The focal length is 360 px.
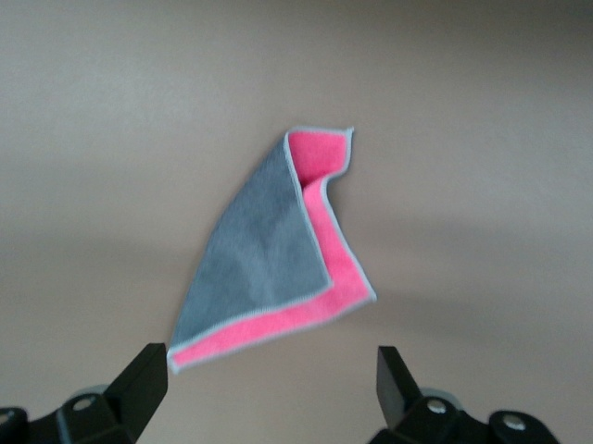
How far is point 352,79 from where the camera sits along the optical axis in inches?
13.64

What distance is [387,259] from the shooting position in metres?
0.38

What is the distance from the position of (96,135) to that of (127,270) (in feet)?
0.47

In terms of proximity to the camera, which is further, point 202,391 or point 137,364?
point 202,391

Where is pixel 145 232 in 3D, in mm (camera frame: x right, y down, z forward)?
(-161, 10, 377)

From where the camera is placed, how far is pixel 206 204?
37.2 cm

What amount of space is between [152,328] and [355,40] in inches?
14.45

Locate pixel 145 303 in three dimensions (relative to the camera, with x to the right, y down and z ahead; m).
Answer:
(-0.168, 0.088, 0.390)

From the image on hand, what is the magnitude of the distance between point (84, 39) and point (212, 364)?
36.0 centimetres

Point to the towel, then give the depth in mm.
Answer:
[269, 254], 360 mm

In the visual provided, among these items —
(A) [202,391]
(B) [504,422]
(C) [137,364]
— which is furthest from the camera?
(A) [202,391]

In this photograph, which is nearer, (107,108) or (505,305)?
(107,108)

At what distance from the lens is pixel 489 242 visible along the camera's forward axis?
36.9cm

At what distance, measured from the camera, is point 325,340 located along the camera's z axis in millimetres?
392

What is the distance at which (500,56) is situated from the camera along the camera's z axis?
1.113ft

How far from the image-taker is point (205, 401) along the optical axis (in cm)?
40.7

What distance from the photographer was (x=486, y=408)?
1.313ft

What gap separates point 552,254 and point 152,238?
419 millimetres
